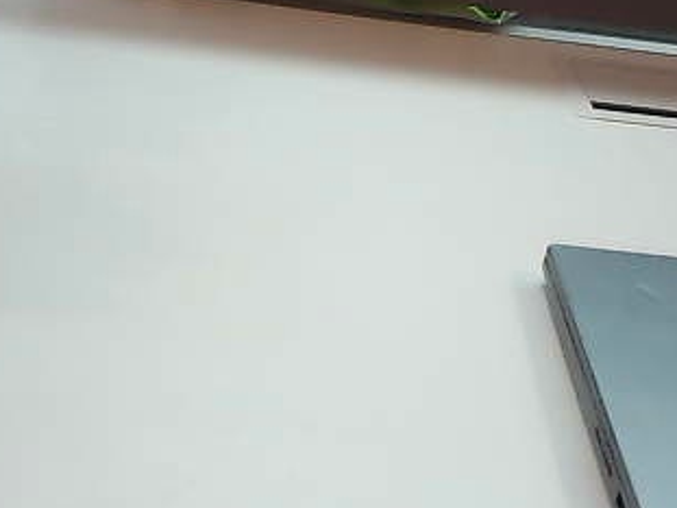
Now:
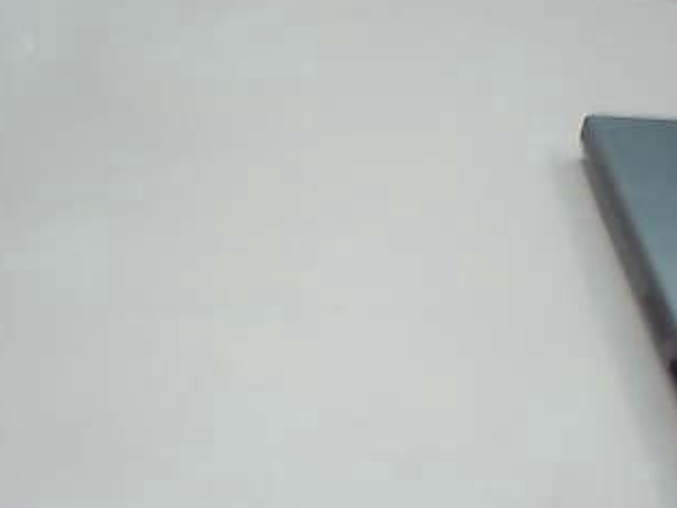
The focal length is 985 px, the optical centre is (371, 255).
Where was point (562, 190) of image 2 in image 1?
[523, 317]
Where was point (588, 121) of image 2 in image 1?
[551, 249]
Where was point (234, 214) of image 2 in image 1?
[211, 328]
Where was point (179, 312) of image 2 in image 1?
[154, 427]
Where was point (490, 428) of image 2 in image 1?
out of view
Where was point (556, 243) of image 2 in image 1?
[514, 370]
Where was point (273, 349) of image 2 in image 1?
[241, 468]
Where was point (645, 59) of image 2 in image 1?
[607, 187]
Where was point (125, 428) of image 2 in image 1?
out of view
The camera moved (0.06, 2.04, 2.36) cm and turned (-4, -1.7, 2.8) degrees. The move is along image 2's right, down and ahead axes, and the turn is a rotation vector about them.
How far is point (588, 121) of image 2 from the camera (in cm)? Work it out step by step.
Match in image 1: (551, 249)
Lens distortion: small
Without the rotation = (551, 249) rotated by (4, 1.7, -2.8) degrees = (580, 170)
Disparity in y = 170 − 121 = 49 px
Pixels from centre = 170 − 255 = -85 px
Depth = (focal length × move down − pixels from centre × move ahead) ÷ disparity = (985 × 2.04 − (-85) × 2.36) ÷ 49 = (2009.4 − (-200.6)) ÷ 49 = 2210 ÷ 49 = 45.1 cm
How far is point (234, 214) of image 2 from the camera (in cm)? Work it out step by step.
Match in image 1: (211, 328)
Lens distortion: small
Without the rotation = (211, 328) rotated by (4, 1.7, -2.8) degrees = (243, 266)
Disparity in y = 266 − 214 = 52 px
Pixels from centre = 266 − 255 = 11 px
Depth = (focal length × move down − pixels from centre × move ahead) ÷ disparity = (985 × 2.04 − 11 × 2.36) ÷ 52 = (2009.4 − 25.96) ÷ 52 = 1983.44 ÷ 52 = 38.1 cm
